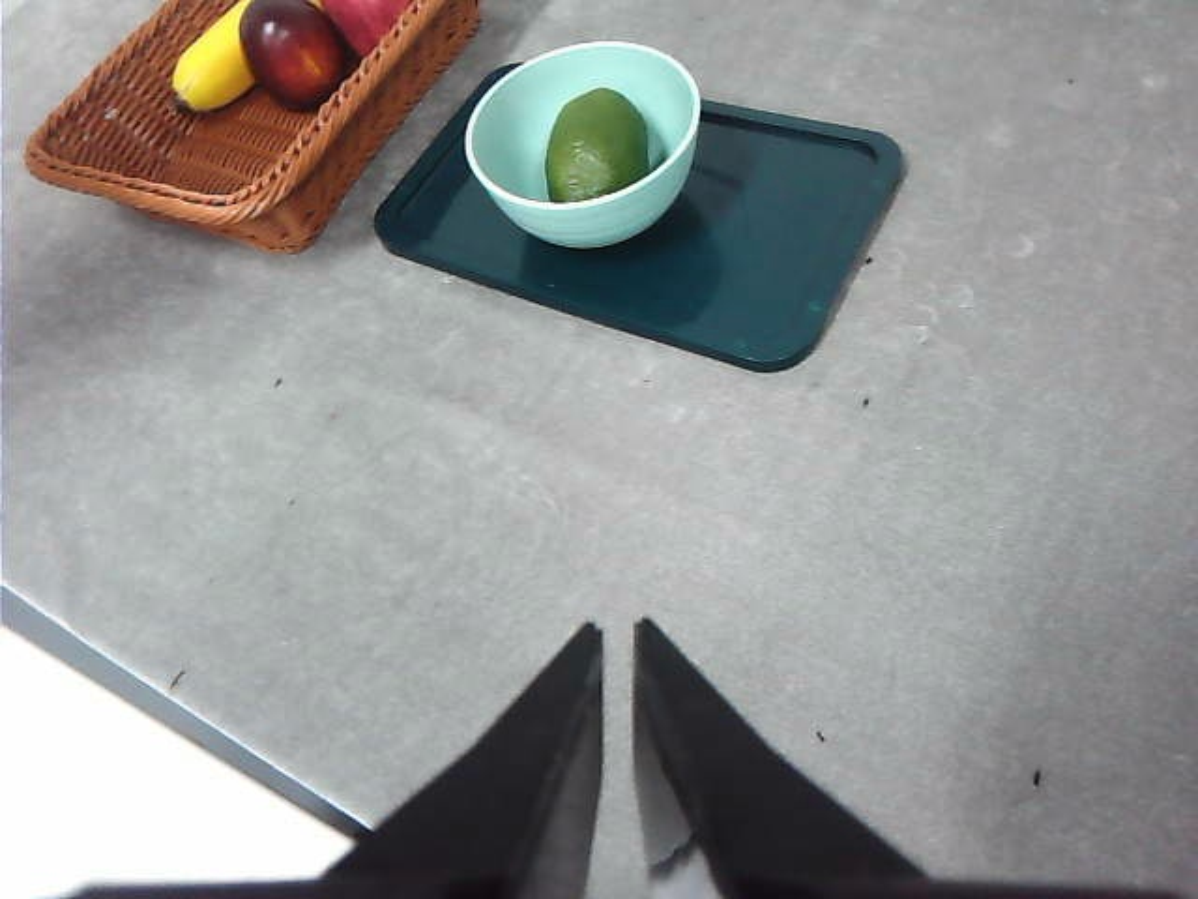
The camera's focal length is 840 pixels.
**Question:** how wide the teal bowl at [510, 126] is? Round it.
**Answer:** about 11 centimetres

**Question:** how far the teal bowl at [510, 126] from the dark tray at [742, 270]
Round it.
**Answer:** about 15 centimetres

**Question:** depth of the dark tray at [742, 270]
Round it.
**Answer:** about 44 centimetres

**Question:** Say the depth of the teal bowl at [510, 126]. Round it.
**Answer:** about 46 centimetres

